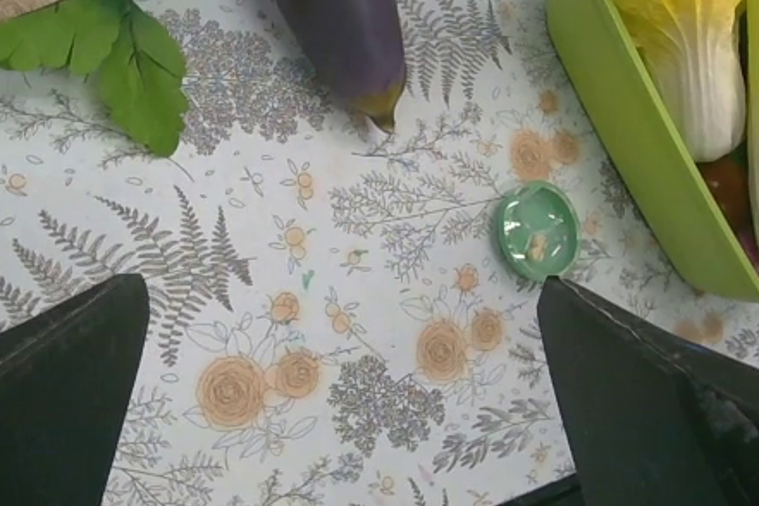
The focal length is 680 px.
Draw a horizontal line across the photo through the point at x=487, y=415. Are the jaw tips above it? yes
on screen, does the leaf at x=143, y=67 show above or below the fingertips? above
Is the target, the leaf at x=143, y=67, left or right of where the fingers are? left
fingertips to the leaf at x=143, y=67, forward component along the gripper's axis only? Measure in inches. approx. 8.7 inches
